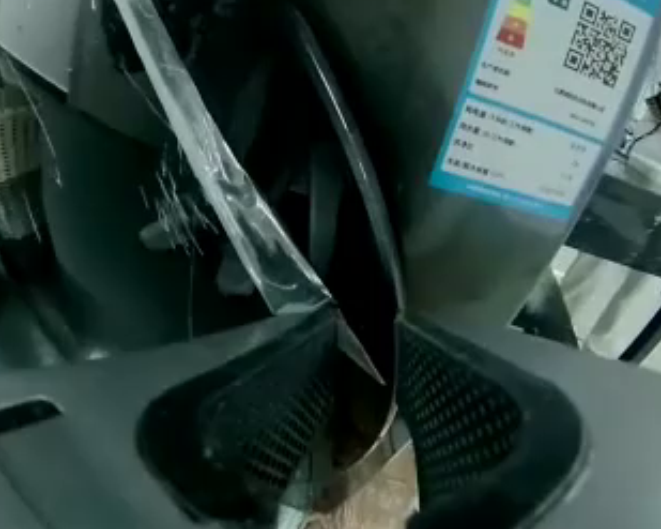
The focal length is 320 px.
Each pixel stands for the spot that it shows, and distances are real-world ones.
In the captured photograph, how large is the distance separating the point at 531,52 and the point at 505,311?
4.90 inches

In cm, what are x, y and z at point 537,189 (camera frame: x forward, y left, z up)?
(11.3, -8.3, 2.5)

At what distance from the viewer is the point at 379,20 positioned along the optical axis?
0.090 meters

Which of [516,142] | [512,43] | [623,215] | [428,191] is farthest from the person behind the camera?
[623,215]

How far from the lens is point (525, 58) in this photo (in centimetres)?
8.5

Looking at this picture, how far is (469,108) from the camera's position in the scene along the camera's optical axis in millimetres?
100

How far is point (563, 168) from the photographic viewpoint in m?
0.105

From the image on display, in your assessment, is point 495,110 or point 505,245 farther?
point 505,245

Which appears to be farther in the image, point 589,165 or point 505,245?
point 505,245

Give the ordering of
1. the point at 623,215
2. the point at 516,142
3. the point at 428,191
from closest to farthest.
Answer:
the point at 516,142 → the point at 428,191 → the point at 623,215

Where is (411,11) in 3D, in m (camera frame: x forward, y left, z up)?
(0.086, -0.027, 0.085)

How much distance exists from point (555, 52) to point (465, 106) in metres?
0.039

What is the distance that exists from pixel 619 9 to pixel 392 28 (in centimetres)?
8.7

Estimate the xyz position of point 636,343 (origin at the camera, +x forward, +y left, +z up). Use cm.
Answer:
(62.7, -71.6, -25.2)

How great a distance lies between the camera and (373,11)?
0.089 m

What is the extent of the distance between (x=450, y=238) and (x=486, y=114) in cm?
5.4

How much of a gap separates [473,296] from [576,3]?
0.438 ft

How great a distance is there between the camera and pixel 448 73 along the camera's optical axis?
0.311 feet

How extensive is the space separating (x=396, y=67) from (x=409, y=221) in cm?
6.4

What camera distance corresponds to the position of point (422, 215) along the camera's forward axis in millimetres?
132

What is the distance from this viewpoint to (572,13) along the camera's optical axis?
0.070 meters

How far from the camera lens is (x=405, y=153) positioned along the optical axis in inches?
4.69

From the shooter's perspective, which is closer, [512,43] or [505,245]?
[512,43]
